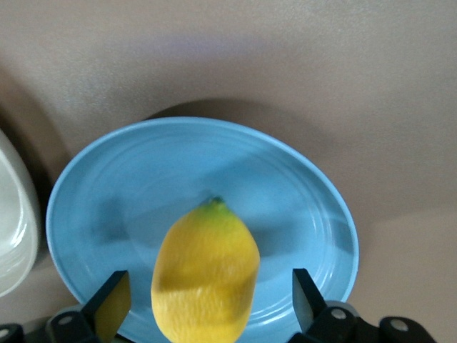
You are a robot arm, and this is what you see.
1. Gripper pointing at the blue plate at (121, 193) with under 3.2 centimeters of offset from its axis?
No.
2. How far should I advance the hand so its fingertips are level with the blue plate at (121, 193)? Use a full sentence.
The fingertips would come level with the blue plate at (121, 193) after a forward move of 3.2 centimeters.
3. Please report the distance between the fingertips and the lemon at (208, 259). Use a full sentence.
Right now, the lemon at (208, 259) is 1.2 centimeters from the gripper tips.
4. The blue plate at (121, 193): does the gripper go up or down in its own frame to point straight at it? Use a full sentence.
In gripper coordinates, the vertical direction toward the blue plate at (121, 193) is up.
